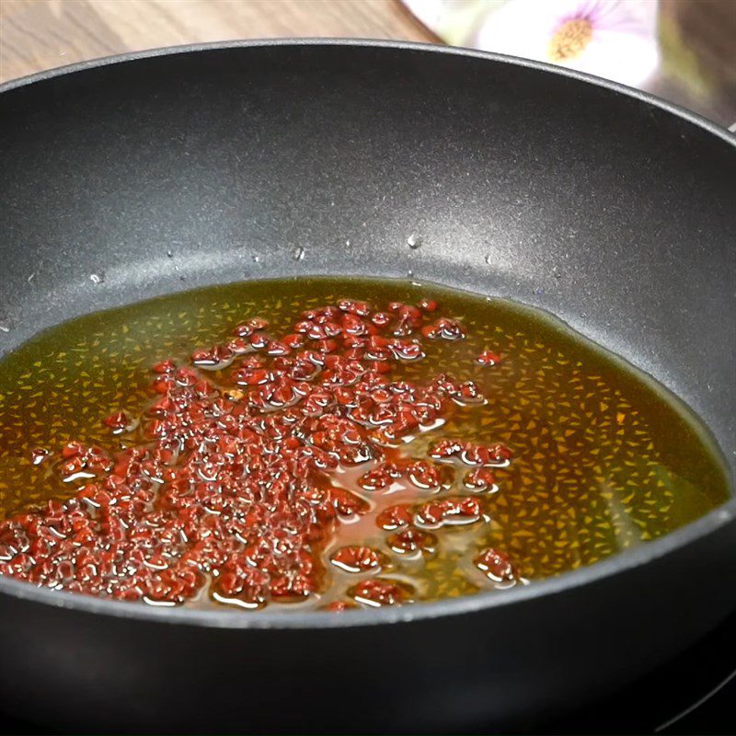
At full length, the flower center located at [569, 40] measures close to 1.4 centimetres.
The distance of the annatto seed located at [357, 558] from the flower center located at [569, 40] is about 18.1 centimetres.
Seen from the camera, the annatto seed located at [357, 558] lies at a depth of 35.3 centimetres.
